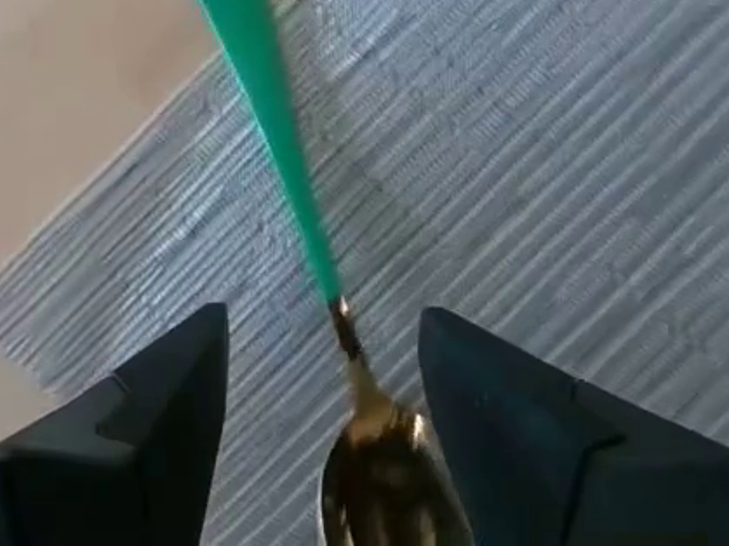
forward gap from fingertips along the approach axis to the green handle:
4.3 centimeters
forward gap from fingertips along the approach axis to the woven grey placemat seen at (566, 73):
3.0 centimeters
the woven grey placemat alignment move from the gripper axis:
5.1 centimeters to the right, 4.7 centimeters up
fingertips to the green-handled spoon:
4.1 centimeters
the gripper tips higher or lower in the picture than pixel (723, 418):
higher
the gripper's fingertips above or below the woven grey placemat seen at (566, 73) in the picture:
below
